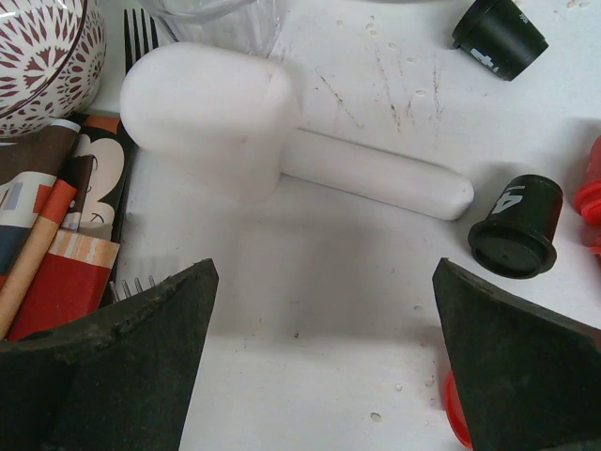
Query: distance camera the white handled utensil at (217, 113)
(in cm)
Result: 17.1
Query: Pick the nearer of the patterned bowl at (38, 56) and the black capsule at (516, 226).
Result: black capsule
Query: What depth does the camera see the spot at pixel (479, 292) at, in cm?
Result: 10.6
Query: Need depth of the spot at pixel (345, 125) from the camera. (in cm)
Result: 21.1
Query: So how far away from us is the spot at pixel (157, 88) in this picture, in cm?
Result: 17.8
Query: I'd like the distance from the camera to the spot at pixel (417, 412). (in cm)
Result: 16.5
